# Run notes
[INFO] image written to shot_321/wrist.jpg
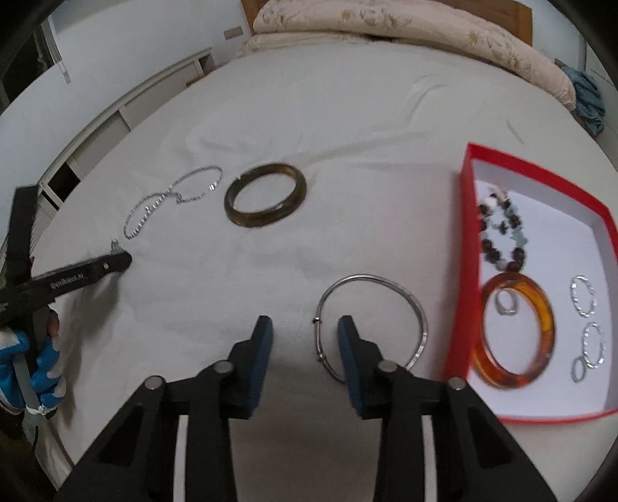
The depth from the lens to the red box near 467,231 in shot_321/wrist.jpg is 131 mm.
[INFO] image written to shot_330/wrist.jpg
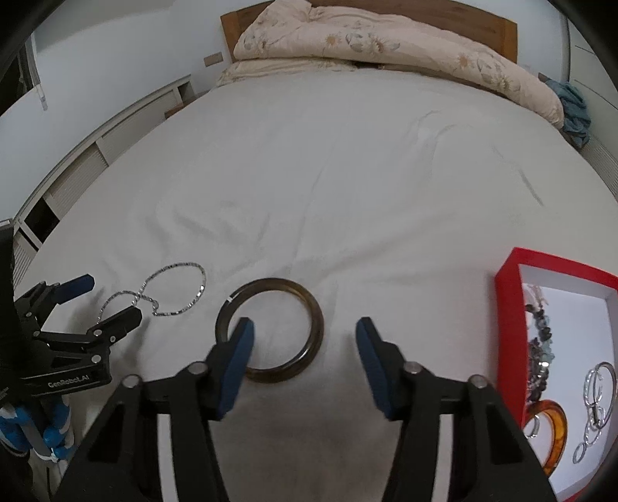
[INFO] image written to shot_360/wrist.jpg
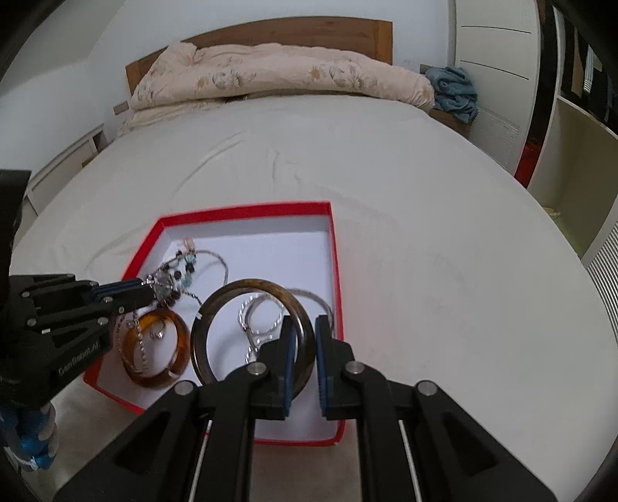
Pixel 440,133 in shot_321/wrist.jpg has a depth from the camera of 217 mm.
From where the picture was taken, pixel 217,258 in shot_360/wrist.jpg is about 240 mm away.
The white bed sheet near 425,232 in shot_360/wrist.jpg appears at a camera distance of 259 mm.
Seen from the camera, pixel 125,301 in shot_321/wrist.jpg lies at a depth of 170 mm.
